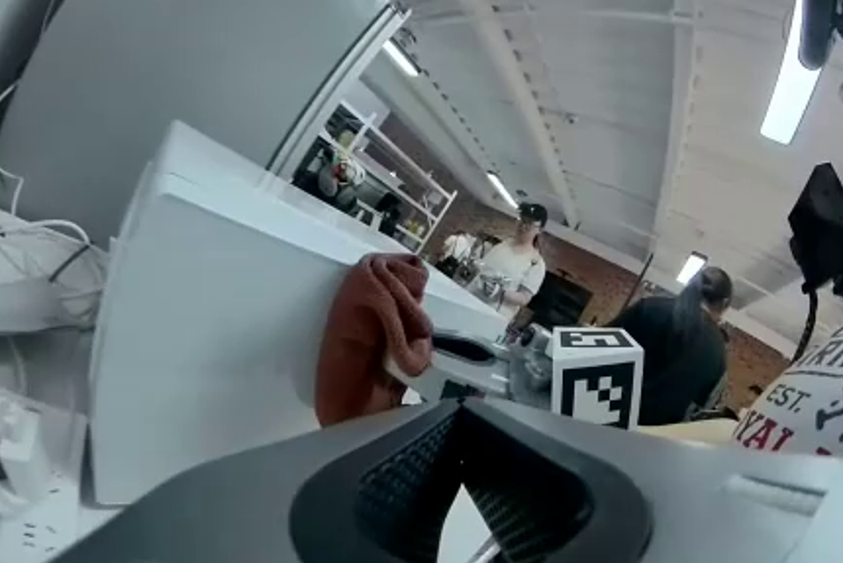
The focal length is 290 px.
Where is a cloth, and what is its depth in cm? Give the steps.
Pixel: (365, 344)
Endpoints: (322, 339), (432, 339)
Apparent span = 432 − 322 = 110 px
Physical span ≈ 7.9 cm
Depth = focal length × physical span ÷ apparent span = 290 × 7.9 ÷ 110 = 20.8 cm
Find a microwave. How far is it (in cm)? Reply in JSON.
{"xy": [208, 336], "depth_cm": 13.4}
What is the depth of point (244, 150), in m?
0.51
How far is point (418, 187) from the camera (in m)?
4.10
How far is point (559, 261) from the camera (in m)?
4.19
